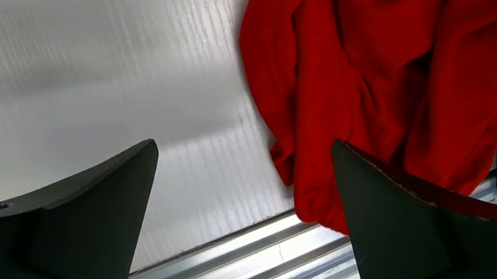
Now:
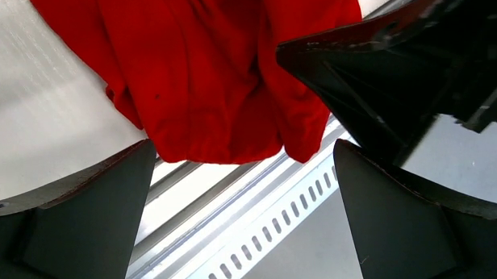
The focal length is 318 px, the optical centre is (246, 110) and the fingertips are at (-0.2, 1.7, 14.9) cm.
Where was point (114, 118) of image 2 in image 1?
[268, 170]
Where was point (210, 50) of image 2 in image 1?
[365, 135]
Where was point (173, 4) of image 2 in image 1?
[349, 92]
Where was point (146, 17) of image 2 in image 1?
[328, 100]
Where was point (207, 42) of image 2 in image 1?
[365, 127]
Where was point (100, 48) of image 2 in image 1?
[283, 117]
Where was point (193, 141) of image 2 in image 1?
[330, 211]
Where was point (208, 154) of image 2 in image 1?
[338, 225]
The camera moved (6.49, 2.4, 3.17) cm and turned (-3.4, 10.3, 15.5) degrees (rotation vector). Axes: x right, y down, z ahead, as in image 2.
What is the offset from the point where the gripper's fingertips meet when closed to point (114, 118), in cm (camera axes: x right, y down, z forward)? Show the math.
In image 1: (268, 170)
Lens distortion: small
With the camera's turn undone = (268, 170) rotated by (3.4, -10.3, -15.5) degrees = (224, 151)
Shift in x = 224 - 114 = 110 px
Pixels from centre = 224 - 246 = -22 px
Depth = (focal length * move right - pixels from centre * move ahead) / shift = (318 * 6.49 - (-22) * 3.17) / 110 = (2063.82 - (-69.74)) / 110 = 2133.56 / 110 = 19.4 cm
Right of the camera = (x - centre x) * depth / focal length = (114 - 246) * 19.4 / 318 = -8.1 cm
Down from the camera = (y - centre y) * depth / focal length = (118 - 110) * 19.4 / 318 = 0.5 cm
From the fingertips = (right, down, depth) - fingertips = (-8.1, 0.5, 19.4) - (-0.2, 1.7, 14.9) = (-7.9, -1.2, 4.5) cm
Is that point where the fingertips would close? no
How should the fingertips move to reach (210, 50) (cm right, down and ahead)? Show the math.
In image 1: (365, 135)
Lens distortion: small
With the camera's turn undone = (365, 135) rotated by (3.4, -10.3, -15.5) degrees = (304, 92)
Shift in x = 304 - 210 = 94 px
Pixels from centre = 304 - 246 = 58 px
Depth = (focal length * move right - pixels from centre * move ahead) / shift = (318 * 6.49 - 58 * 3.17) / 94 = (2063.82 - 183.86) / 94 = 1879.96 / 94 = 20.0 cm
Right of the camera = (x - centre x) * depth / focal length = (210 - 246) * 20.0 / 318 = -2.3 cm
Down from the camera = (y - centre y) * depth / focal length = (50 - 110) * 20.0 / 318 = -3.8 cm
From the fingertips = (right, down, depth) - fingertips = (-2.3, -3.8, 20.0) - (-0.2, 1.7, 14.9) = (-2.1, -5.5, 5.1) cm
Is that point where the fingertips would close? no
